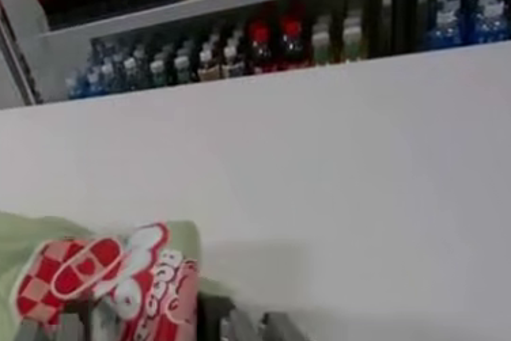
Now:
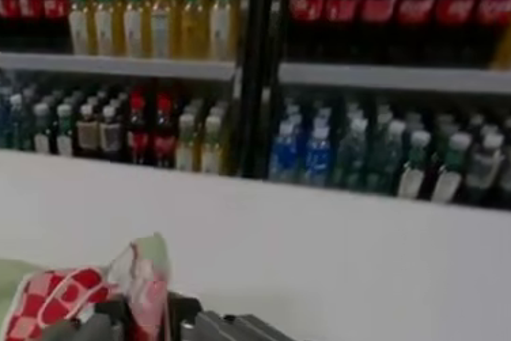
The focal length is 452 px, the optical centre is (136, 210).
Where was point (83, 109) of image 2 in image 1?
[202, 56]
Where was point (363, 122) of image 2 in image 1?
out of view
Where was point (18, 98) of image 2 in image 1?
[131, 62]
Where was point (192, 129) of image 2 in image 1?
[327, 47]
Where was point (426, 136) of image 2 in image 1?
out of view
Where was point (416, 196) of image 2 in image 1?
out of view
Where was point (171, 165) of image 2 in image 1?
hidden
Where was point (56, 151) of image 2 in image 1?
hidden
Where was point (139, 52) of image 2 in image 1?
out of view
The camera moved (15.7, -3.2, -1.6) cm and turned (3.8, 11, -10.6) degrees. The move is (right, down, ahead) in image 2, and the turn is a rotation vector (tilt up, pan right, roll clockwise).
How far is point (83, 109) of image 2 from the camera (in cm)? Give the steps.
Match in image 1: (202, 56)
Lens distortion: small
With the camera's turn undone = (202, 56) rotated by (-3.8, -11, 10.6) degrees = (138, 97)
Disparity in x = 138 − 83 = 55 px
Pixels from centre = 138 − 136 = 2 px
Depth = (focal length × move right − pixels from centre × move ahead) / disparity = (452 × 15.7 − 2 × (-1.6)) / 55 = (7096.4 − (-3.2)) / 55 = 7099.6 / 55 = 129.1 cm
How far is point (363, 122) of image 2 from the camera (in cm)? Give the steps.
Match in image 1: out of view, so can't triangulate
Depth by eye ≈ 105.8 cm
